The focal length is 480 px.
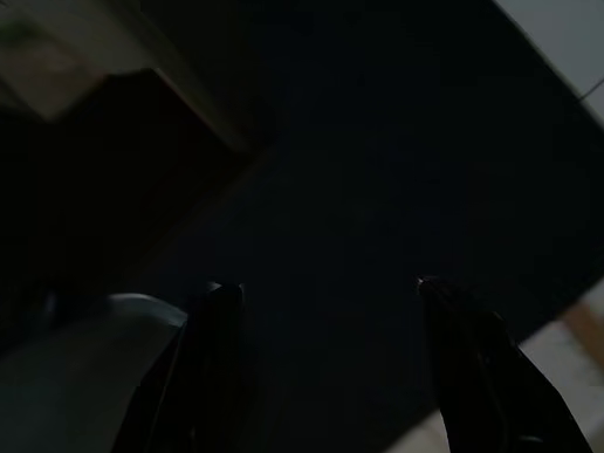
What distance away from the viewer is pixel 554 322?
23.63 inches

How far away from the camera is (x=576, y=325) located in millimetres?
597

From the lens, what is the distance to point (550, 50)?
65.5 cm

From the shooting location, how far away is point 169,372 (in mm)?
79

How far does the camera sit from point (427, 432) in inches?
24.36

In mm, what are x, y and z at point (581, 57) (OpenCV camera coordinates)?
(385, -233, 653)

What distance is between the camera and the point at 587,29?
0.657m

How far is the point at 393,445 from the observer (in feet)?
2.061

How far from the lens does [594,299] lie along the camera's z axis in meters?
0.602

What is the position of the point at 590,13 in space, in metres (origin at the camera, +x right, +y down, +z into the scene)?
(0.403, -0.298, 0.660)

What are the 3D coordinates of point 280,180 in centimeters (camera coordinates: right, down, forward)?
(-2.9, -6.1, 62.8)

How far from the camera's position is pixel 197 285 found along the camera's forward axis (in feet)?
2.061

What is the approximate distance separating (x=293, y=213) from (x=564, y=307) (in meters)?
0.362
